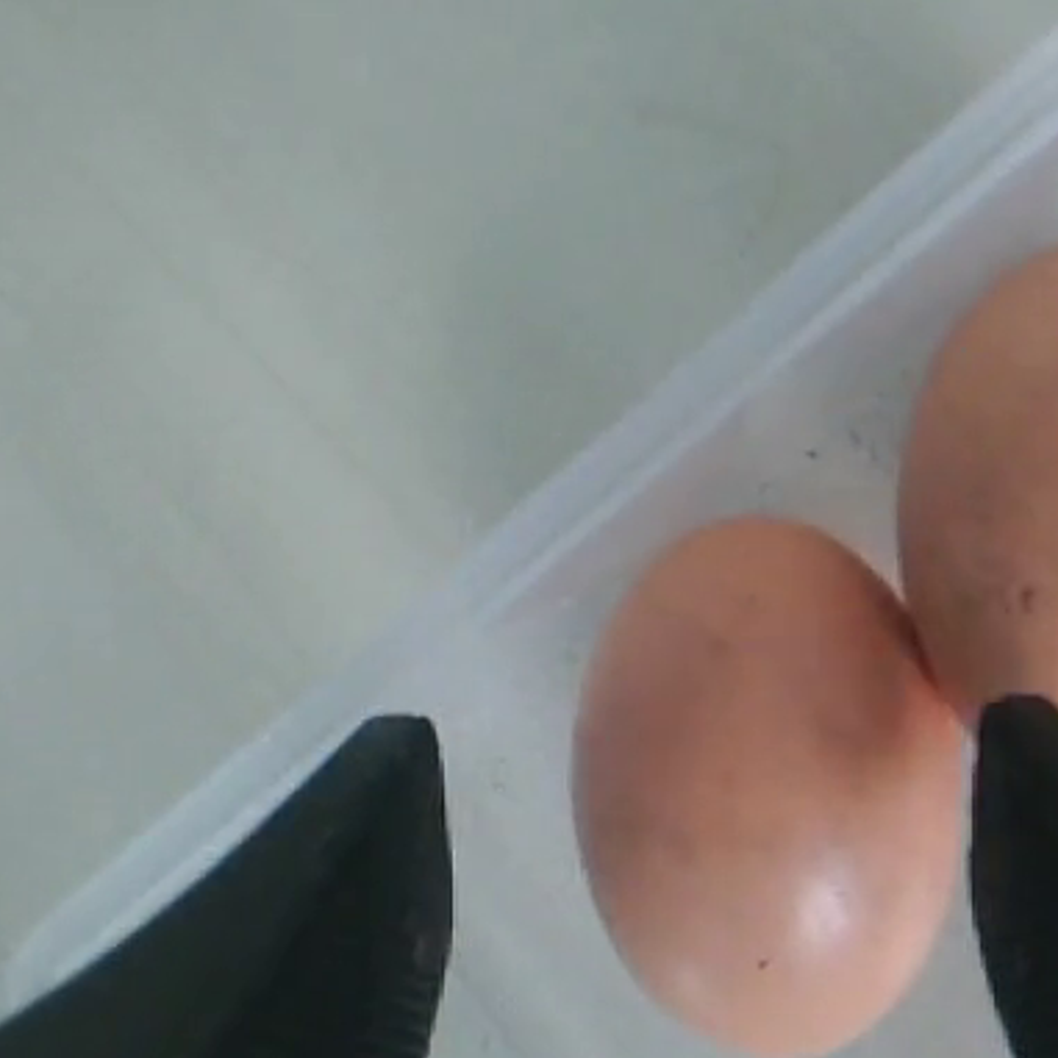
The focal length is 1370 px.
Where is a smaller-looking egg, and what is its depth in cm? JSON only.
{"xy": [765, 787], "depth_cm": 13.1}
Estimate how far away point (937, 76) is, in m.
0.17
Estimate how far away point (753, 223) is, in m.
0.18
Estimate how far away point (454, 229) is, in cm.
19.4
